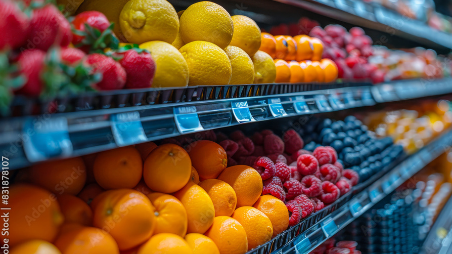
Is the orange fruit at (125,216) more than 5 centimetres wide, edge to edge? (yes/no) yes
Is the red strawberry at (48,29) more than 2 centimetres wide, edge to edge? (yes/no) yes
How much is the distance from the lemon with textured skin at (149,19) to the red strawberry at (48,29)? No need to be exact. about 16 centimetres
